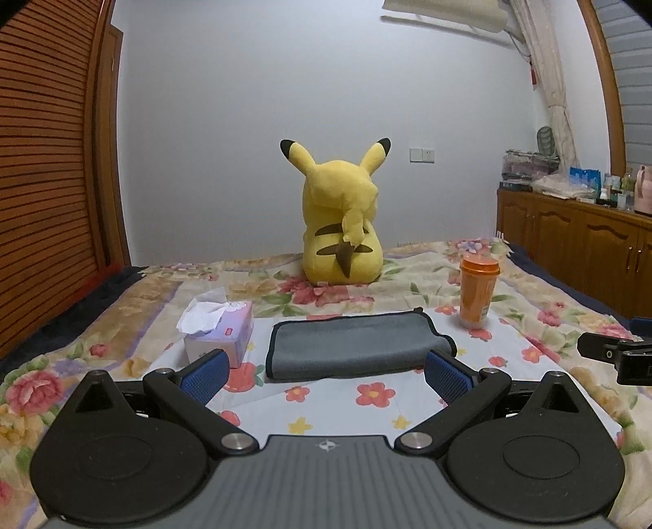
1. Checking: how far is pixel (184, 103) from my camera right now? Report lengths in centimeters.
about 146.3 centimeters
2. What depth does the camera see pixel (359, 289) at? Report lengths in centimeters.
about 79.6 centimeters
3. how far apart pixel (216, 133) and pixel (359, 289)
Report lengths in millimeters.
about 1400 millimeters
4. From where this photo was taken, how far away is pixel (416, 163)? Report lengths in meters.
about 1.734 meters
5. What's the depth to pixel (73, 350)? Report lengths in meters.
about 0.434 meters
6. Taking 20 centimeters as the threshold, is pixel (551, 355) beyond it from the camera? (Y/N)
Y
